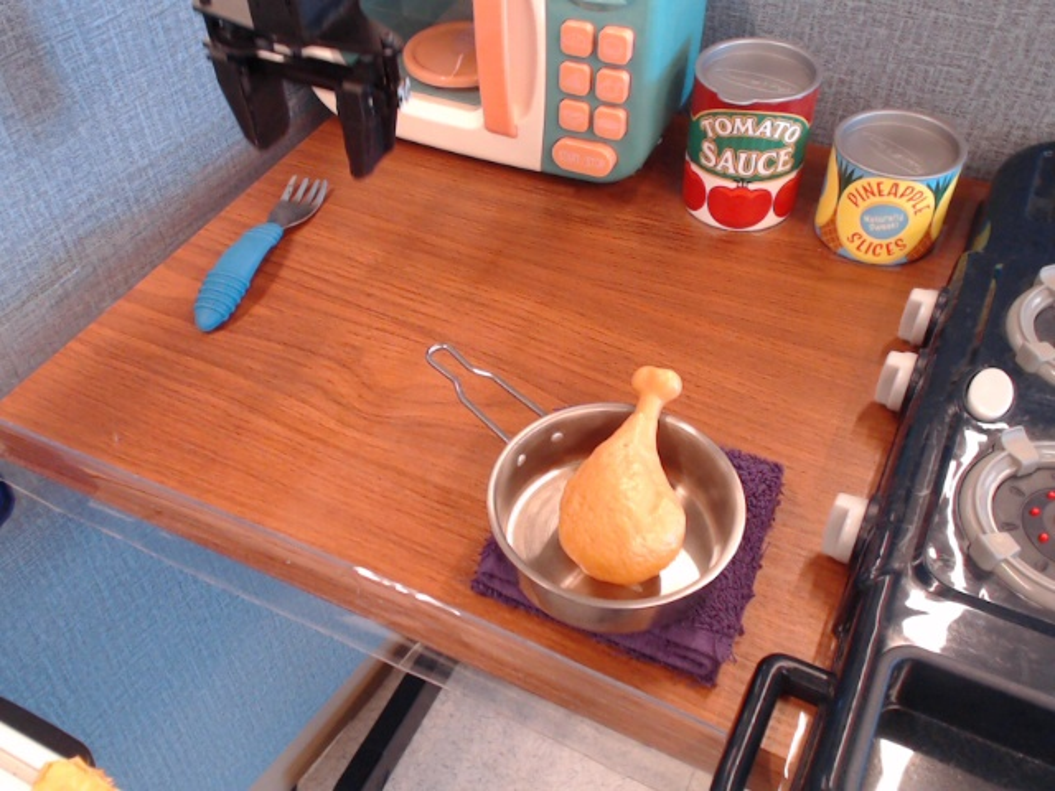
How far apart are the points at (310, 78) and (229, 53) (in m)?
0.038
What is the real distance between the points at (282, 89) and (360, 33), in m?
0.074
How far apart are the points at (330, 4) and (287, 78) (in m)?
0.041
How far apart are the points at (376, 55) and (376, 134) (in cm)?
5.0
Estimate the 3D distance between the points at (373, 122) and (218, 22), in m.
0.086
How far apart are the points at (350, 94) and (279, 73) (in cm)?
4.5
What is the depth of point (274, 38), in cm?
41.4
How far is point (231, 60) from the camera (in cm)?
43.7
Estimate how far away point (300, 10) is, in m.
0.402
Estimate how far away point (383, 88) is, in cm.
42.1
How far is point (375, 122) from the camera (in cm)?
43.0
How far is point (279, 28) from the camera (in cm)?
41.3
